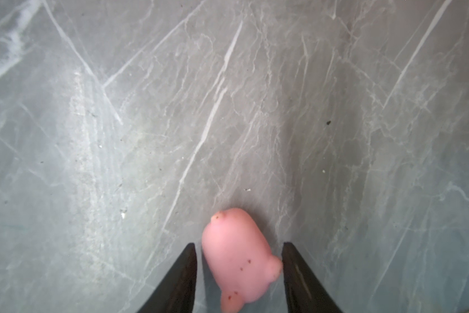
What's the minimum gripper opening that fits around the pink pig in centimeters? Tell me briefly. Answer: Somewhere near 2.9cm.
